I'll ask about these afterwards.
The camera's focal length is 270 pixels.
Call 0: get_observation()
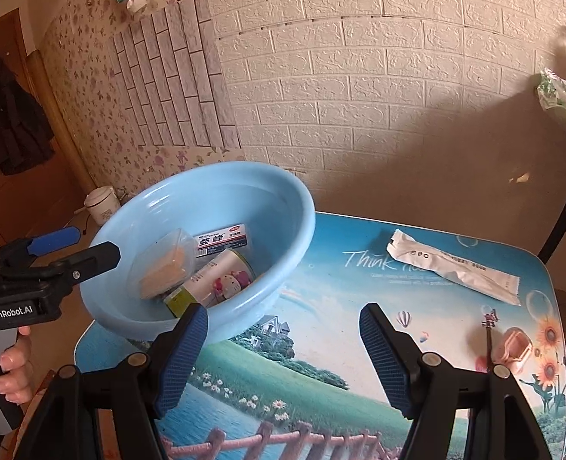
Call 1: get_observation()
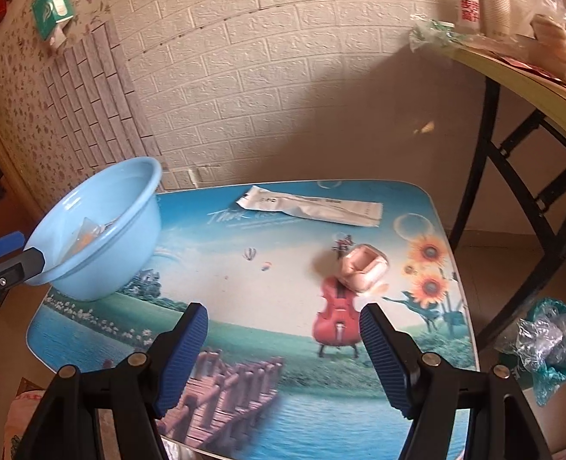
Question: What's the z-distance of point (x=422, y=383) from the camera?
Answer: about 6.3 cm

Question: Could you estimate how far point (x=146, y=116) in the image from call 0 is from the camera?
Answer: about 99.6 cm

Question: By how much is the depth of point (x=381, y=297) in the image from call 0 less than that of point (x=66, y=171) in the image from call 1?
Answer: 84.5 cm

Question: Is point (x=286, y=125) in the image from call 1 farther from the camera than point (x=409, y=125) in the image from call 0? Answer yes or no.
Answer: yes

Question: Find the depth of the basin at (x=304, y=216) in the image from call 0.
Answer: about 22.3 cm

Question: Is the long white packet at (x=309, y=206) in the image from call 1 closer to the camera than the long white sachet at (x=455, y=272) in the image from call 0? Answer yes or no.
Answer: no

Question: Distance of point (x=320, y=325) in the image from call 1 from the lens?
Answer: about 21.7 cm

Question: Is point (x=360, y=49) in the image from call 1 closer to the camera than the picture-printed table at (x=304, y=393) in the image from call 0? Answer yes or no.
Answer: no

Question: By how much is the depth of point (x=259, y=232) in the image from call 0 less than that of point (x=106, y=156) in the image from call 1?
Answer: 64.4 cm

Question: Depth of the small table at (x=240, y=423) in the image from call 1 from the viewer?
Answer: about 16.1 cm

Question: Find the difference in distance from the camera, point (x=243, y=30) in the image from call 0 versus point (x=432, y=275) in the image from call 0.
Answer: about 32.3 cm

